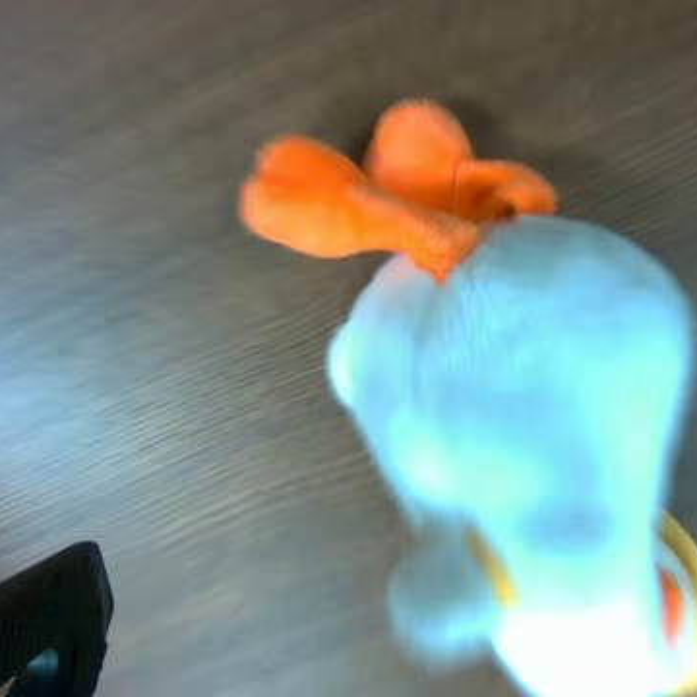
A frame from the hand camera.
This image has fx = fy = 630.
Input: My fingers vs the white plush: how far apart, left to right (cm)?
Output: Estimate: 1.7 cm to the right.
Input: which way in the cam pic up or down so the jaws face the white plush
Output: Up, in the camera frame.
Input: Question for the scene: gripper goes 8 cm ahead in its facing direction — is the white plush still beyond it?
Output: no
